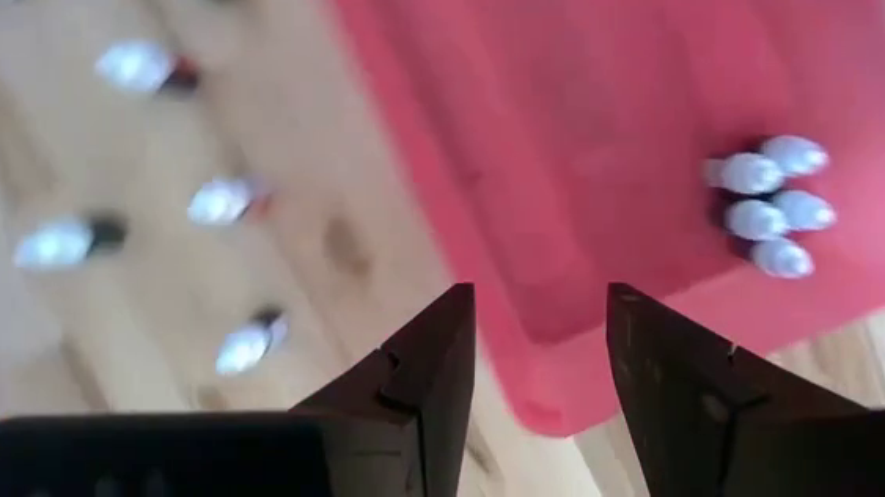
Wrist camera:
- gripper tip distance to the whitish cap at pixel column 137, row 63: 210 millimeters
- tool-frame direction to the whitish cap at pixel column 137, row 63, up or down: Up
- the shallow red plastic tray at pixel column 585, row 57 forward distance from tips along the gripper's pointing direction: 164 millimeters
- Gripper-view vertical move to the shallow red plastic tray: Up
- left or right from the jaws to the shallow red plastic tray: Right
